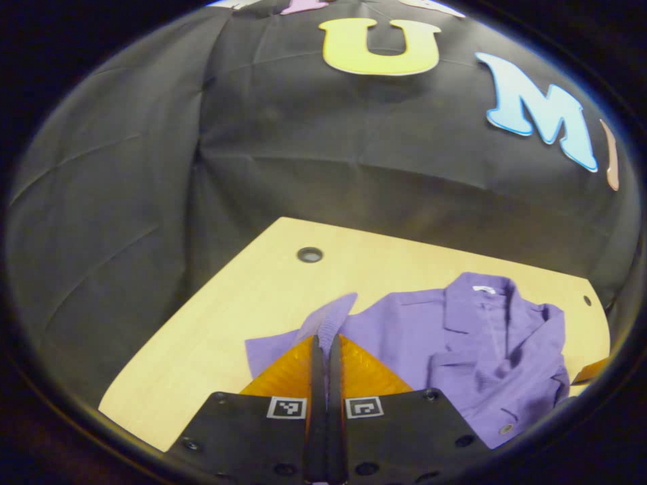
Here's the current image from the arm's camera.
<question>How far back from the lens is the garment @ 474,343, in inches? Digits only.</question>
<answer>9.1</answer>
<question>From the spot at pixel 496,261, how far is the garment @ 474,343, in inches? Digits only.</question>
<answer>14.0</answer>
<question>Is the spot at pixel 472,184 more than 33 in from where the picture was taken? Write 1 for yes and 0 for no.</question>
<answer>0</answer>
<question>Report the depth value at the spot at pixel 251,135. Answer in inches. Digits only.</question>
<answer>23.4</answer>
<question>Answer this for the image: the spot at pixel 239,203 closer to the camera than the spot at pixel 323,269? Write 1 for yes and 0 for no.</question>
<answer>0</answer>
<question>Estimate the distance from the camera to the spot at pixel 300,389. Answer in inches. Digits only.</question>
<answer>3.0</answer>
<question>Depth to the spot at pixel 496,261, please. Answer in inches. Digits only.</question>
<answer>17.9</answer>
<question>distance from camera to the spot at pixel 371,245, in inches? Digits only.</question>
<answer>20.3</answer>
